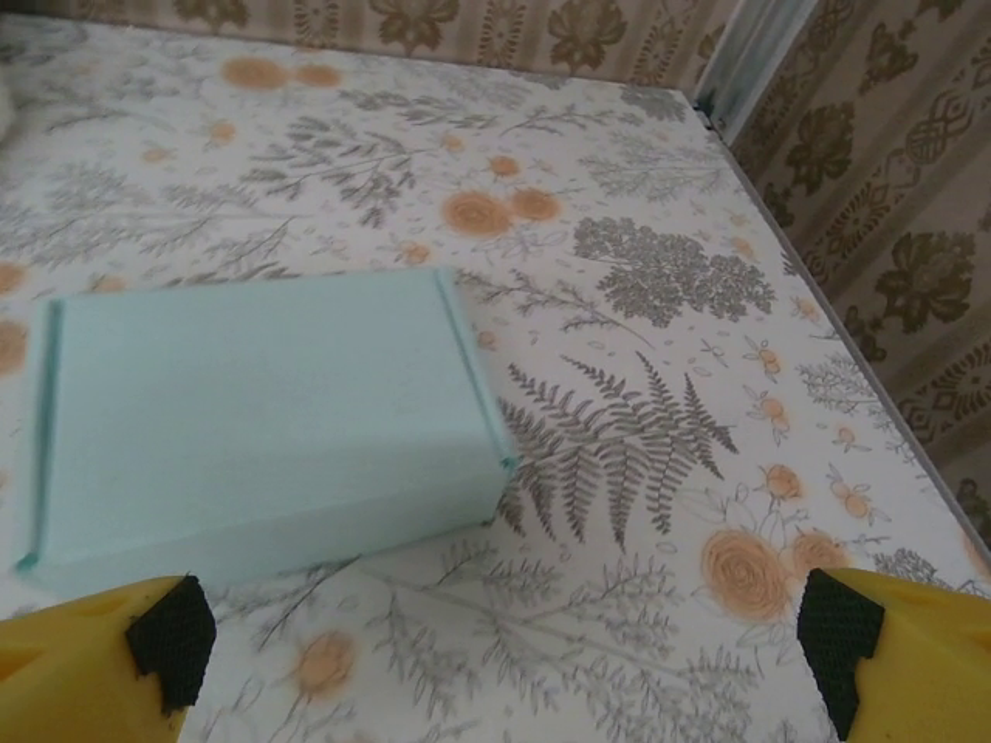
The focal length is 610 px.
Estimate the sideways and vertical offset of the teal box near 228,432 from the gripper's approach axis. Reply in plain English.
Go 9.0cm left and 3.1cm down.
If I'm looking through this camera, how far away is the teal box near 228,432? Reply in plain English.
About 20.0cm.
